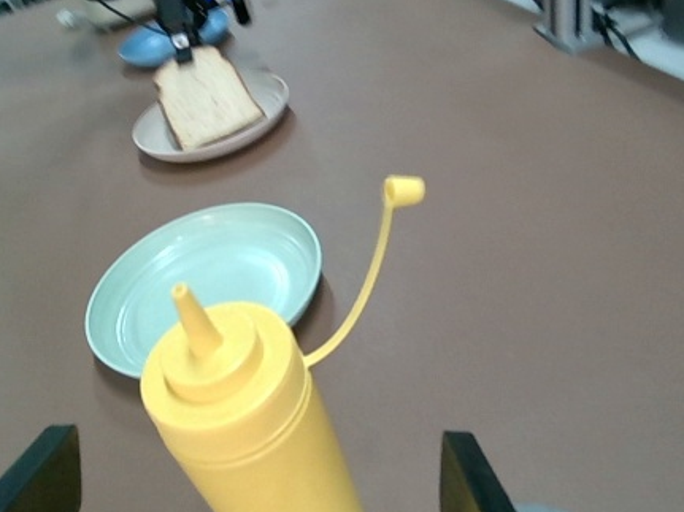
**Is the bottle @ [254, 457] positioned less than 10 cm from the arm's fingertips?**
yes

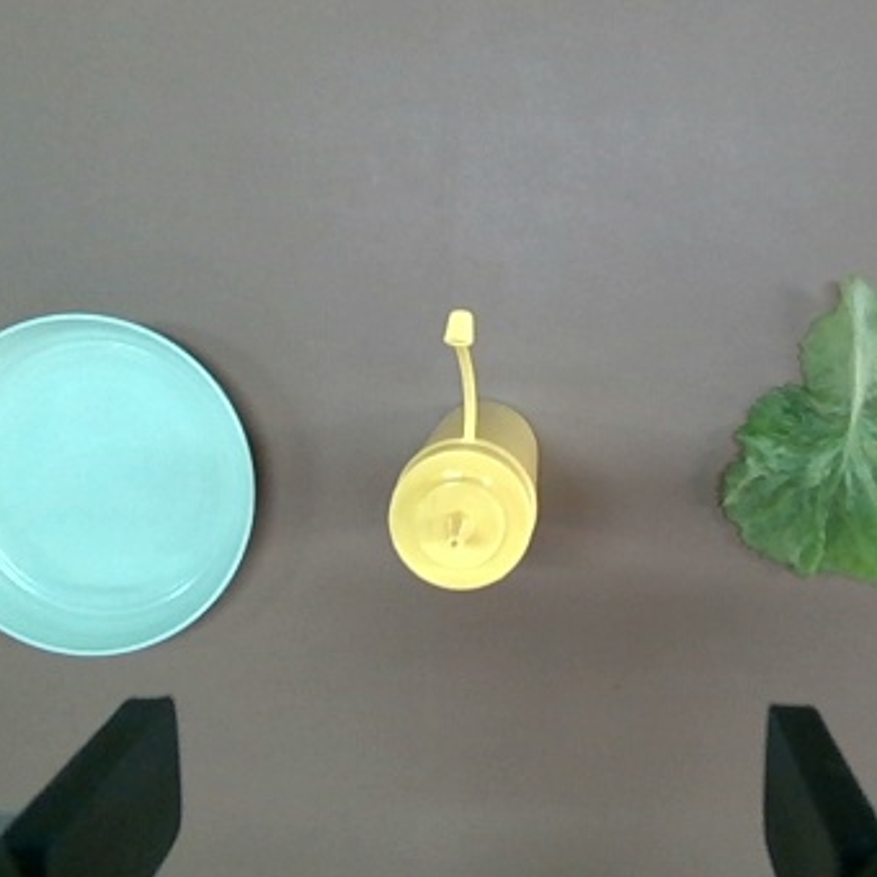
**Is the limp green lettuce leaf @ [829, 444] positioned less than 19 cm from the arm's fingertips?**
no

